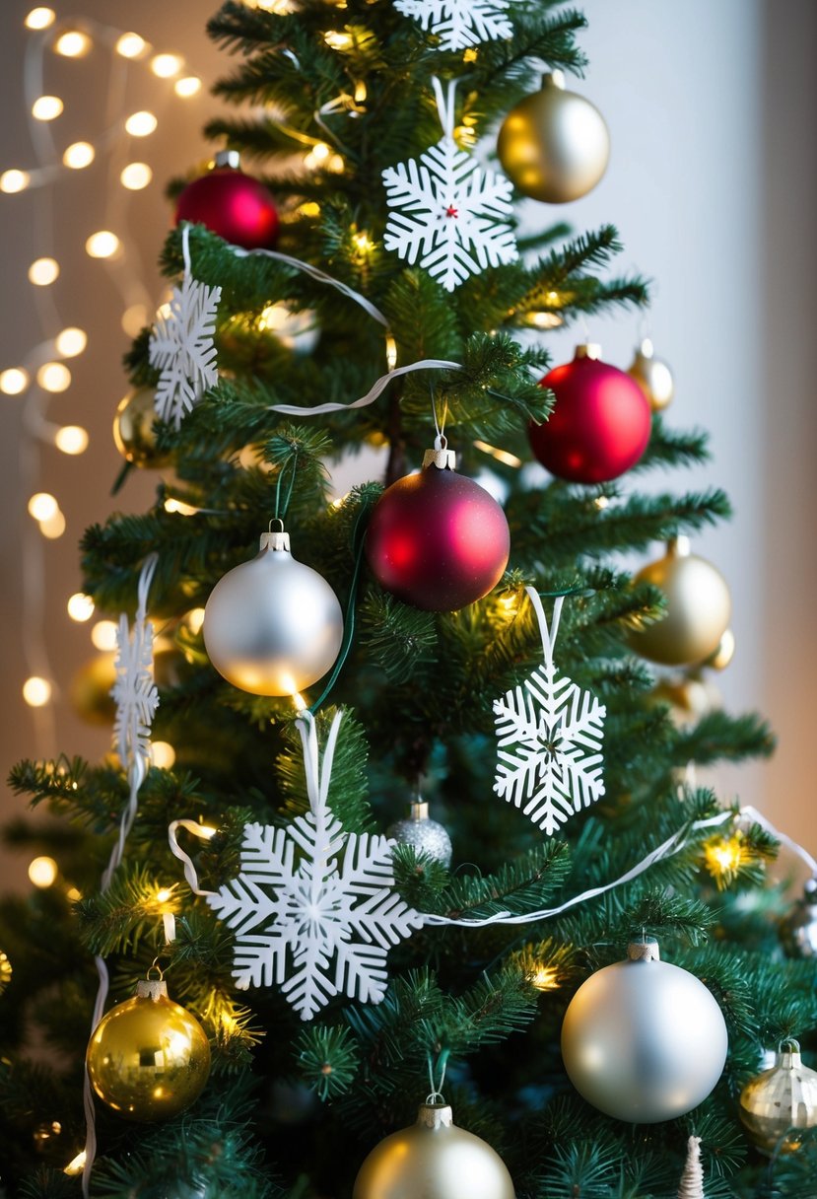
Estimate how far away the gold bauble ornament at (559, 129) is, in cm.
83.0
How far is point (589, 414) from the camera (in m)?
0.779
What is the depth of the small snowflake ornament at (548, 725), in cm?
68.7
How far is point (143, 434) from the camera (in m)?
0.867
